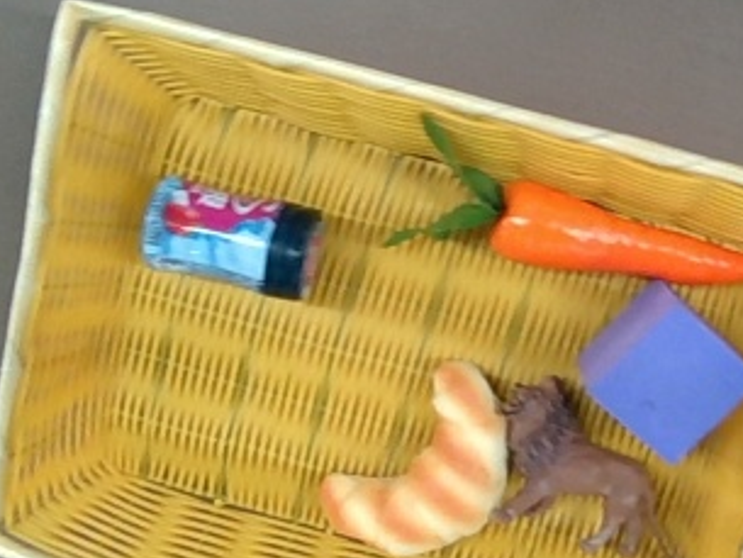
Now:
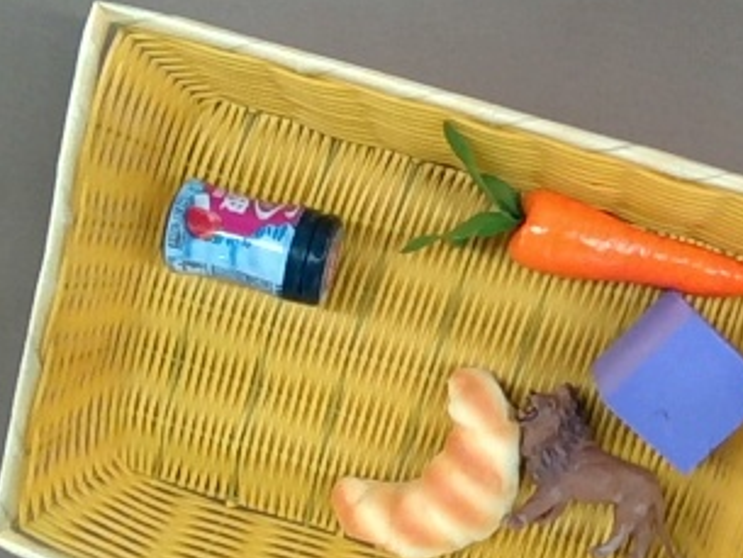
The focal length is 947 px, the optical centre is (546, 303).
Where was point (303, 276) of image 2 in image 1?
[284, 271]
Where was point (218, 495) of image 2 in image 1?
[206, 494]
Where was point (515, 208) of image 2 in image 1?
[496, 199]
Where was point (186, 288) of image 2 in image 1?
[168, 287]
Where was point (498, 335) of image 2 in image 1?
[483, 327]
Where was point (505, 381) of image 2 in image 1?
[491, 374]
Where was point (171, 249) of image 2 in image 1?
[150, 247]
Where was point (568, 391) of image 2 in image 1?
[555, 383]
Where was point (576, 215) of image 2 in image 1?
[557, 205]
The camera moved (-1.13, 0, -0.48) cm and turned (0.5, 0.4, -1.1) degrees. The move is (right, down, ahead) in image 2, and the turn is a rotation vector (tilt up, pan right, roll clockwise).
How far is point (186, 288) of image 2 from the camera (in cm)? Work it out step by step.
Same point in image 1: (168, 287)
Lens distortion: small
Without the rotation = (168, 287) rotated by (-0.5, -0.4, 1.1) degrees = (161, 288)
Parallax in x = 161 - 186 = -25 px
Pixels from centre = 161 - 546 = -385 px
Depth = (focal length · move right - pixels from centre · move ahead) / parallax = (947 · (-1.13) - (-385) · (-0.48)) / (-25) = (-1070.11 - 184.8) / (-25) = -1254.91 / (-25) = 50.2 cm
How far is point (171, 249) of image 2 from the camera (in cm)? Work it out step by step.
Same point in image 1: (150, 247)
Lens distortion: small
Without the rotation = (150, 247) rotated by (-0.5, -0.4, 1.1) degrees = (143, 247)
Parallax in x = 143 - 171 = -28 px
Pixels from centre = 143 - 546 = -403 px
Depth = (focal length · move right - pixels from centre · move ahead) / parallax = (947 · (-1.13) - (-403) · (-0.48)) / (-28) = (-1070.11 - 193.44) / (-28) = -1263.55 / (-28) = 45.1 cm
